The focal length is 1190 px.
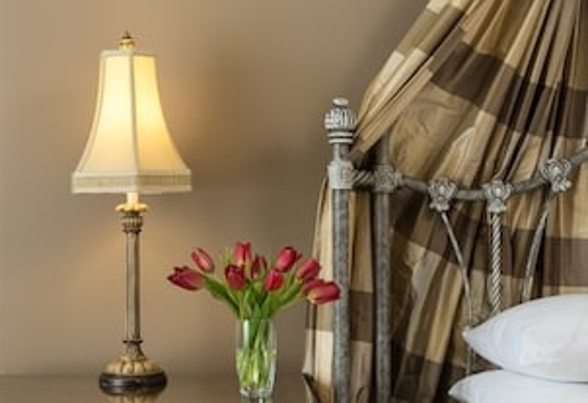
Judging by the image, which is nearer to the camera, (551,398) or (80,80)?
(551,398)

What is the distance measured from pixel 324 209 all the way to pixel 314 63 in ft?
1.32

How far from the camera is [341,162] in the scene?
2591 mm

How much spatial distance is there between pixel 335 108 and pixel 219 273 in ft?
1.68

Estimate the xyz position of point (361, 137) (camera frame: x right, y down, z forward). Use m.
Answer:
(0.15, -0.14, 2.64)

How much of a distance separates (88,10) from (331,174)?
737 millimetres

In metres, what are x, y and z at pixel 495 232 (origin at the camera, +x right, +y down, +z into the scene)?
(0.46, 0.07, 2.76)

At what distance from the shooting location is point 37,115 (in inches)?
111

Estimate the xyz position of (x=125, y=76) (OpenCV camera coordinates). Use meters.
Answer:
(-0.37, -0.27, 2.57)

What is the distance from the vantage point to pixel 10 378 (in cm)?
274

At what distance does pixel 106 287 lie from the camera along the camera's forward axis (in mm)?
2828

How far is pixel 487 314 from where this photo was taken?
2779 mm

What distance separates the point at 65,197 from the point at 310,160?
1.96 ft

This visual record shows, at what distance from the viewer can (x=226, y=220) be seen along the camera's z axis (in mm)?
2862

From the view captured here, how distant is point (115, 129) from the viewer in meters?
2.57

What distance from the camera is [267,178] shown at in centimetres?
287

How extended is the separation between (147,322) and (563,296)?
0.97 metres

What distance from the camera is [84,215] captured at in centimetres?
283

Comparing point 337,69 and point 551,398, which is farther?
point 337,69

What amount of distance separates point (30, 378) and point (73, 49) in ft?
2.59
